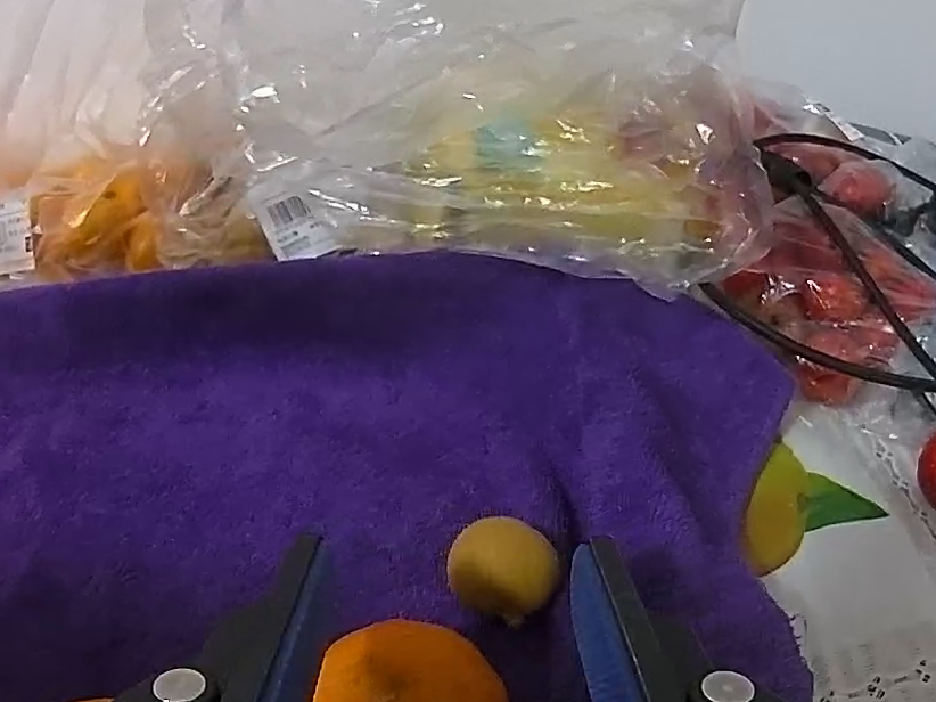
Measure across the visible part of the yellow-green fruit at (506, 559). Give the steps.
True size ≈ 2.3 cm
Edge pixels: (484, 612), (523, 522)
Size in the image = √((523 - 484)² + (612 - 522)²) = 98 px
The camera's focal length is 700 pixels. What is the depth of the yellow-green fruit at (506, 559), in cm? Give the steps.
Depth = focal length · true size / size in the image = 700 · 2.3 / 98 = 16.4 cm
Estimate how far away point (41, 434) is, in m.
0.217
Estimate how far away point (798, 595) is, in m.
0.162
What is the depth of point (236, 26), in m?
0.201
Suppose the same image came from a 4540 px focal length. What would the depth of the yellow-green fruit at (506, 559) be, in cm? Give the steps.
Depth = focal length · true size / size in the image = 4540 · 2.3 / 98 = 106.6 cm
